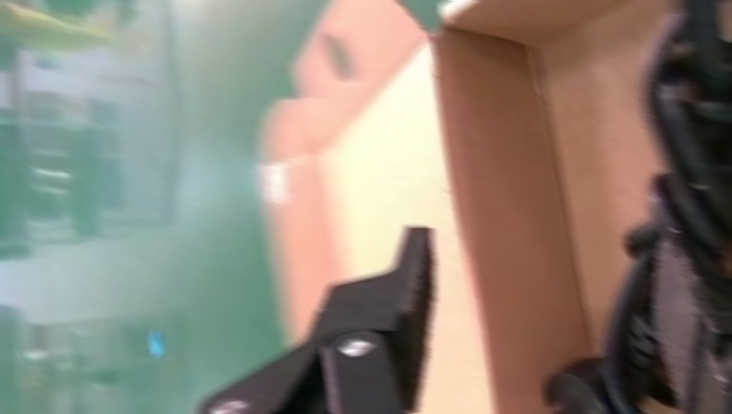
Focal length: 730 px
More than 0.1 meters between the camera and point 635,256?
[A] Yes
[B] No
[A] Yes
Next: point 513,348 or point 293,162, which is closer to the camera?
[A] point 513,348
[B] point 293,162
[A] point 513,348
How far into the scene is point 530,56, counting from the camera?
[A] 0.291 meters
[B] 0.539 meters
[A] 0.291 meters
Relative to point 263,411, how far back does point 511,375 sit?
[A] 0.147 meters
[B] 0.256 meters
[A] 0.147 meters
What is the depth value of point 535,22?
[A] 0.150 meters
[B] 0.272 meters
[B] 0.272 meters
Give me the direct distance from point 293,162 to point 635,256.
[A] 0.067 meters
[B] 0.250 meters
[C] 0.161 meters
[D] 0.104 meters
[B] 0.250 meters
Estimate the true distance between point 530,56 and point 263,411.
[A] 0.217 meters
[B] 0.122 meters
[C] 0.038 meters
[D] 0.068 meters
[A] 0.217 meters
